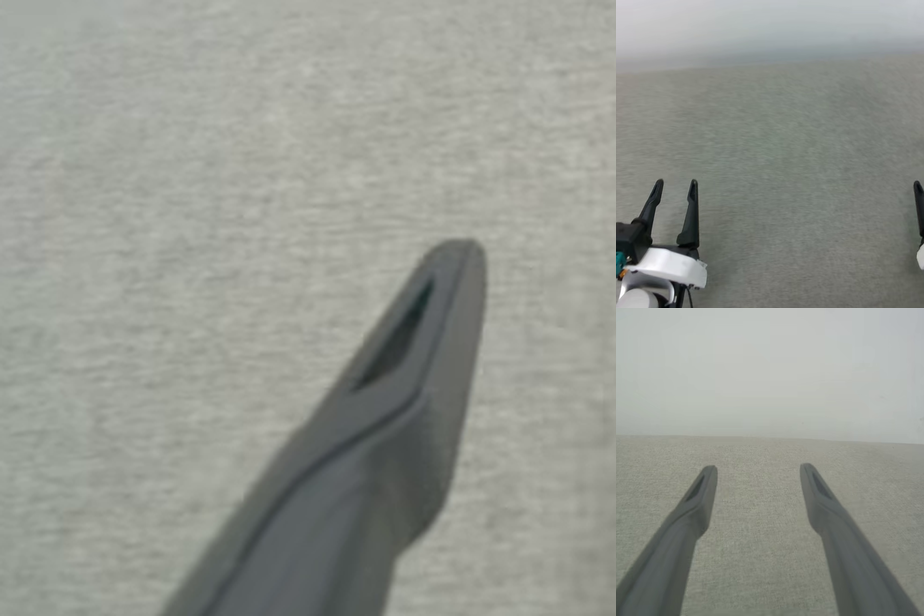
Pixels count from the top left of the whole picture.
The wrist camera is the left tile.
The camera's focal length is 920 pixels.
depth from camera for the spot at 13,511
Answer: Judging by eye, the spot at 13,511 is 18.8 cm from the camera.
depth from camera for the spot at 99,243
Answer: Judging by eye, the spot at 99,243 is 22.7 cm from the camera.
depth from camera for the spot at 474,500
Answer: Judging by eye, the spot at 474,500 is 15.0 cm from the camera.
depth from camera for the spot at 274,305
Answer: Judging by eye, the spot at 274,305 is 19.4 cm from the camera.
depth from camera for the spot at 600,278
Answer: Judging by eye, the spot at 600,278 is 16.5 cm from the camera.
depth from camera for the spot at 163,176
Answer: Judging by eye, the spot at 163,176 is 23.5 cm from the camera.
